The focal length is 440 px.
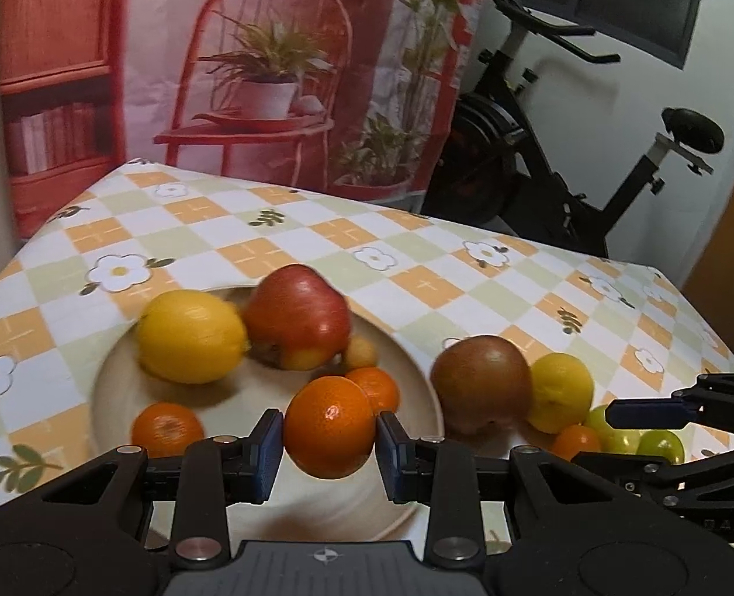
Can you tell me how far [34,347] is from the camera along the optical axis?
22.8 centimetres

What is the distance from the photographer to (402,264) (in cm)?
42.7

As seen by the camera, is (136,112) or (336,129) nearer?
(136,112)

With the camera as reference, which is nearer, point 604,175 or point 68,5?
point 68,5

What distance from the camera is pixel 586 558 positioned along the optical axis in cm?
5.3

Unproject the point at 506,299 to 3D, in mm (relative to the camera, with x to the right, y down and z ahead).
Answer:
(141, 0, 425)

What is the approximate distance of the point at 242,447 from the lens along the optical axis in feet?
0.349

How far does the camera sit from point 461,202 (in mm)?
1499

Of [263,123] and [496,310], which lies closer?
[496,310]

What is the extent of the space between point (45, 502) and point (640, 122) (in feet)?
5.486

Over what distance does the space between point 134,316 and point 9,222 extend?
82.6 centimetres

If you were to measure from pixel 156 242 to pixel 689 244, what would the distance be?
1600 millimetres

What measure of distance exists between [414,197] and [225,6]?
919mm

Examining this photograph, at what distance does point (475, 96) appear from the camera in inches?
52.54

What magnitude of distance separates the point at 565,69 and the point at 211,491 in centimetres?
172.0

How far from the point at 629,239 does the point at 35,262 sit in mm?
1669

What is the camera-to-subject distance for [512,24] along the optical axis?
1.150 meters

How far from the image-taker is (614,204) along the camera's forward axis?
1140 mm

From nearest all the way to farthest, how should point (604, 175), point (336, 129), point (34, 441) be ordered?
point (34, 441), point (336, 129), point (604, 175)

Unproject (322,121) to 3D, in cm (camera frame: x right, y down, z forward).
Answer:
(-9.8, -41.9, 97.0)

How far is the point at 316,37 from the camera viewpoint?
31.95 inches

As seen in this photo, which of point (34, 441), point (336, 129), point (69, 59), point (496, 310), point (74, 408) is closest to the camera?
point (34, 441)

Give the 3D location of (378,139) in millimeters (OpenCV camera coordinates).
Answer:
(38, -437, 1153)
